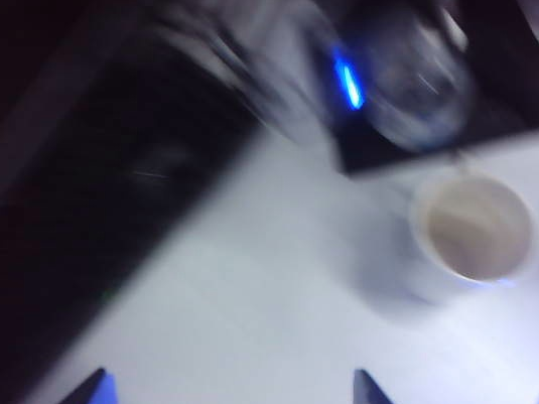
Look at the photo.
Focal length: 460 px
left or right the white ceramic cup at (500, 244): right
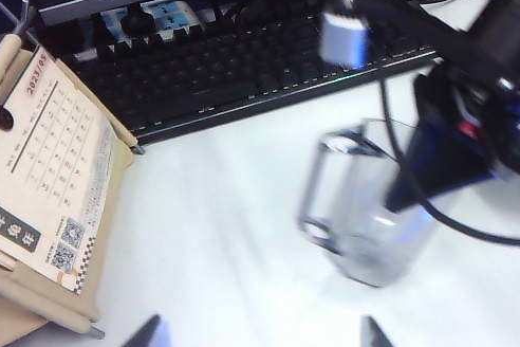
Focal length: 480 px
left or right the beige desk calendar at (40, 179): left
